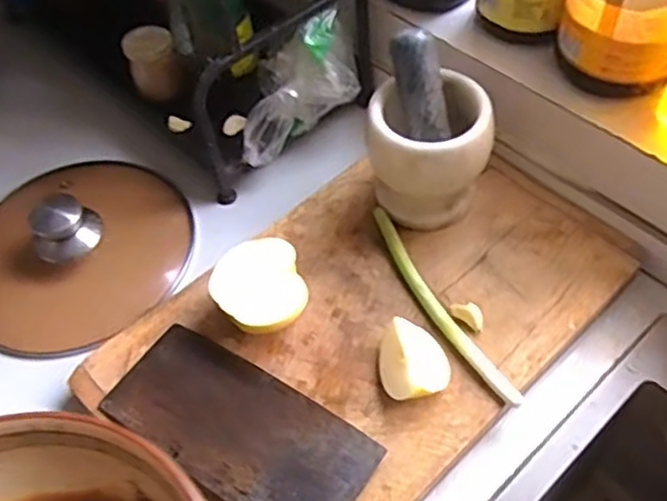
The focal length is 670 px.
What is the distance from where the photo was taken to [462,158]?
57.6cm

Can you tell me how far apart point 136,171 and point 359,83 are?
0.275m

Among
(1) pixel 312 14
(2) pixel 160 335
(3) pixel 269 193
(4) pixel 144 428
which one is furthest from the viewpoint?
(3) pixel 269 193

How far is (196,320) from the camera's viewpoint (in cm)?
61.2

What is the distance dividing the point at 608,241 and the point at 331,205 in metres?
0.271

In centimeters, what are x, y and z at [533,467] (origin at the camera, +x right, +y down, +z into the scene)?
(16.2, 17.6, 54.3)

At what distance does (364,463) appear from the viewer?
51.2cm

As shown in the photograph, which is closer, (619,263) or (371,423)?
(371,423)

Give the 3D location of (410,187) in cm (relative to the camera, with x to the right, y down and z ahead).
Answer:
(7.0, -5.6, 60.4)

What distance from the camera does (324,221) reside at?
26.49 inches

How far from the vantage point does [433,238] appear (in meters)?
0.651

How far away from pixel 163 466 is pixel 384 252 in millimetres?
341

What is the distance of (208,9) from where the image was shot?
69.6 centimetres

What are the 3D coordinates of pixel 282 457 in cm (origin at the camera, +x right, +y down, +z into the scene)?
(-4.0, 16.1, 52.0)

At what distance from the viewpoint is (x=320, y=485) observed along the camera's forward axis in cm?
50.0

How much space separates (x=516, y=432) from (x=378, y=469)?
12.8cm

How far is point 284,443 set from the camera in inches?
20.78

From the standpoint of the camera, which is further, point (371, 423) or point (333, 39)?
point (333, 39)

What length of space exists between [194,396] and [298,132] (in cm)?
32.3

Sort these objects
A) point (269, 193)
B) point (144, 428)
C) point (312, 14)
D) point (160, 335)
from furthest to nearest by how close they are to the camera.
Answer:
point (269, 193) > point (312, 14) > point (160, 335) > point (144, 428)

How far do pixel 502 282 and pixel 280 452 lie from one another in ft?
0.825

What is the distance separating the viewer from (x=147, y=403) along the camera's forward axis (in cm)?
55.6
